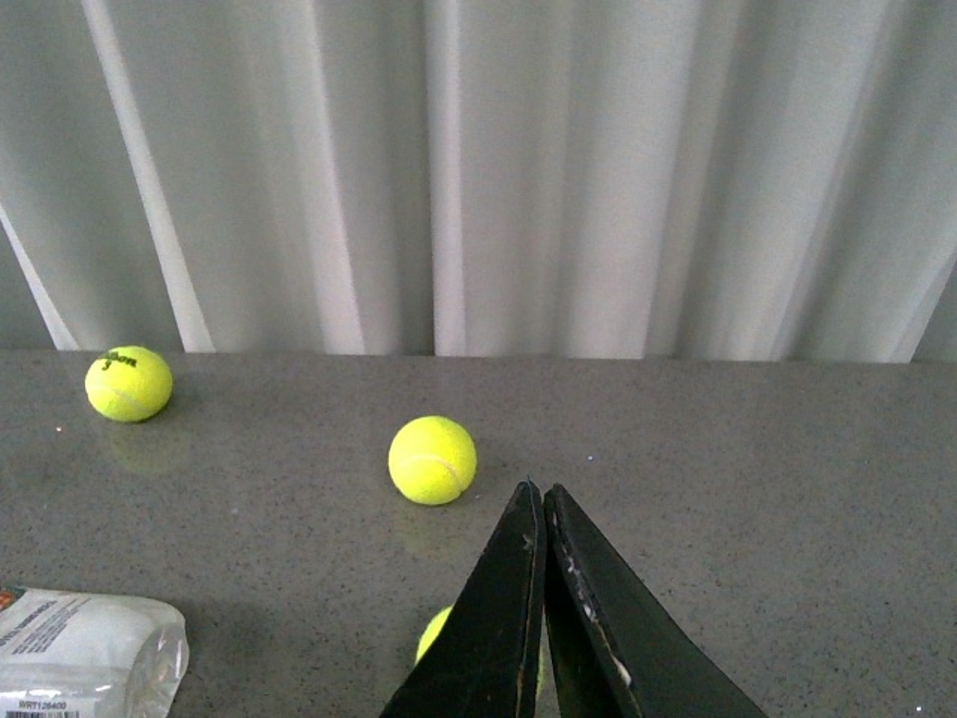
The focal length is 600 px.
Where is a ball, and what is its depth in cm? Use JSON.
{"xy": [127, 380], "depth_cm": 51.9}
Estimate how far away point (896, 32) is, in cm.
50.4
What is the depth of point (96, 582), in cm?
40.3
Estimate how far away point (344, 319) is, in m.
0.64
